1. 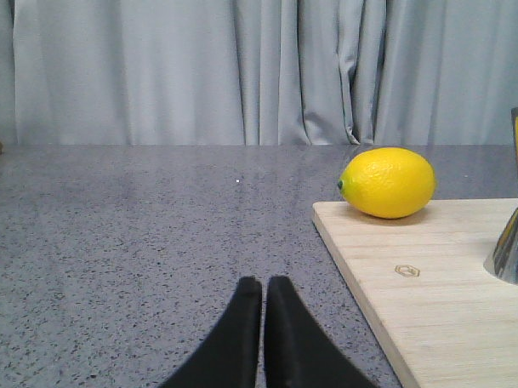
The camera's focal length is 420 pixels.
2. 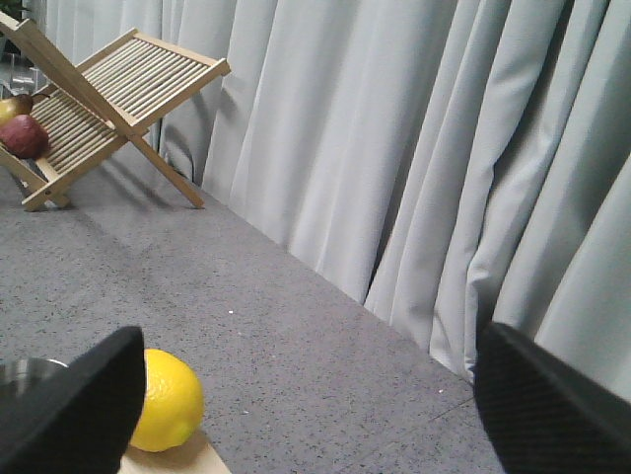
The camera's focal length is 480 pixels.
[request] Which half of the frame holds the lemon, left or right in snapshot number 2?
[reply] left
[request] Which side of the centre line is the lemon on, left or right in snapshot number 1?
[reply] right
